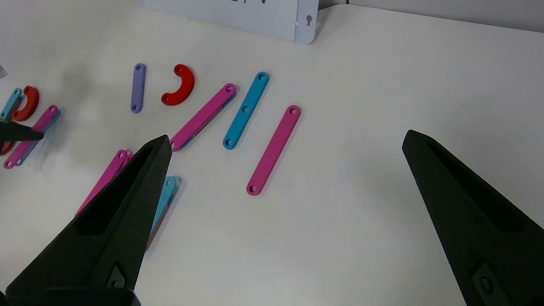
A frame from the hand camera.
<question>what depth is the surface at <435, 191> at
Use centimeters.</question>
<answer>approx. 12.1 centimeters</answer>
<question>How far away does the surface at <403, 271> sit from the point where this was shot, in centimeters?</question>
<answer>approx. 31.9 centimeters</answer>
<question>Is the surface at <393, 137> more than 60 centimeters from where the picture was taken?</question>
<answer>no</answer>
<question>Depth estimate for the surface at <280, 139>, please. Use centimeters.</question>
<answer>approx. 39.2 centimeters</answer>
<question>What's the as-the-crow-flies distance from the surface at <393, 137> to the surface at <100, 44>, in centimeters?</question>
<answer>approx. 53.4 centimeters</answer>
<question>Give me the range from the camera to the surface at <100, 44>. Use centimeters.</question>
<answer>approx. 55.5 centimeters</answer>
